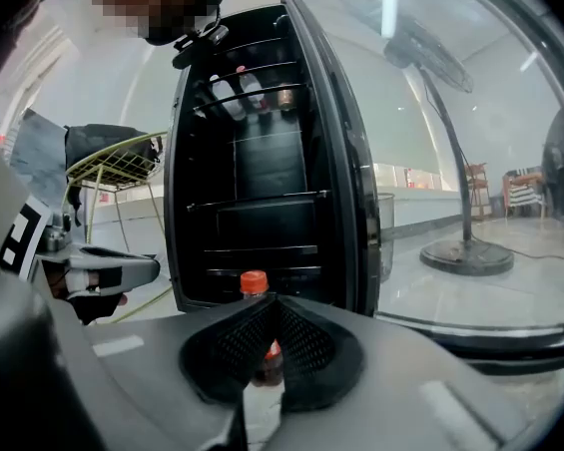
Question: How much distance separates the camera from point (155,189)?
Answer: 74.2 cm.

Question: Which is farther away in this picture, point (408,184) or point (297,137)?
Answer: Point (408,184).

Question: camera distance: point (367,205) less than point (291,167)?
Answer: Yes.

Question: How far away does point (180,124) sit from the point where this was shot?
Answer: 27.4 cm.

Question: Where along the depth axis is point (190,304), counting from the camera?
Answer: 27.7 cm.

